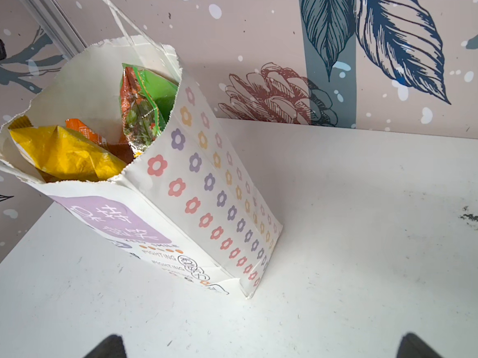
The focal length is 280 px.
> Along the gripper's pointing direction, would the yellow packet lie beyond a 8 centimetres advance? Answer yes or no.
Yes
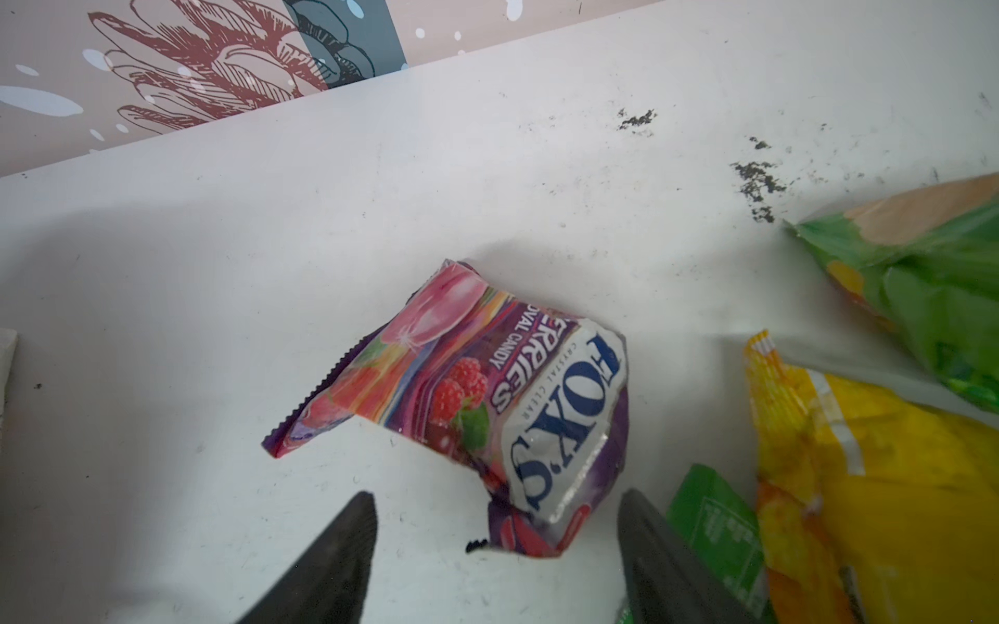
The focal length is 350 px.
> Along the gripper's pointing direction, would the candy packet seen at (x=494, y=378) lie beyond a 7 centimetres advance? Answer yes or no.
No
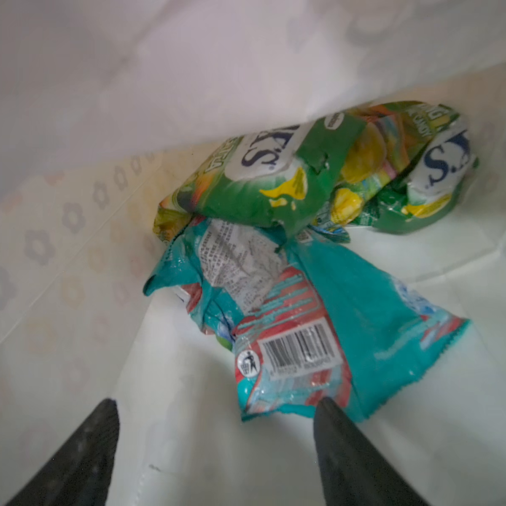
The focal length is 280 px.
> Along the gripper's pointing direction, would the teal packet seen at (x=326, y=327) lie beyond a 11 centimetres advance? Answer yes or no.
No
